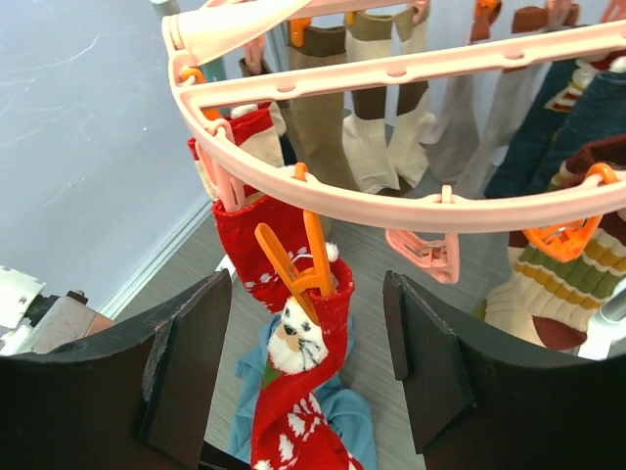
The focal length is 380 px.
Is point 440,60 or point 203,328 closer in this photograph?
point 203,328

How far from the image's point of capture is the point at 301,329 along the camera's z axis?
197 mm

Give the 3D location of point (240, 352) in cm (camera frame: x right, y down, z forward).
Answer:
(-10.6, 16.9, 54.7)

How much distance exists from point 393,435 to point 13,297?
0.446m

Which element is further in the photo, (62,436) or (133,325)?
(133,325)

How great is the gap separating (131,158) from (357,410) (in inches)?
18.92

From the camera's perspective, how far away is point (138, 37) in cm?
50.7

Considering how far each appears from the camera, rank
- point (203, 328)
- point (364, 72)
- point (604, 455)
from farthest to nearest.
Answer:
point (364, 72)
point (203, 328)
point (604, 455)

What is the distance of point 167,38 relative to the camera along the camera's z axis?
0.796 feet

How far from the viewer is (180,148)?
25.59 inches

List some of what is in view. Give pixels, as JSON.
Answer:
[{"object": "ring", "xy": [411, 70]}, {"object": "orange clip", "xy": [315, 252]}]

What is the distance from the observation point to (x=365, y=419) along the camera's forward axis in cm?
44.1

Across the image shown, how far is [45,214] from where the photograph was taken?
0.513 meters

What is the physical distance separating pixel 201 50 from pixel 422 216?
0.614 feet

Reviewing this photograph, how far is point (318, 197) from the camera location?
161 millimetres

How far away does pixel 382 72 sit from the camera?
212 millimetres

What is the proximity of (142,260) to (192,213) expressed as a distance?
123mm

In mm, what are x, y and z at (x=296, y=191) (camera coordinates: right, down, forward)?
(-8, -19, 165)
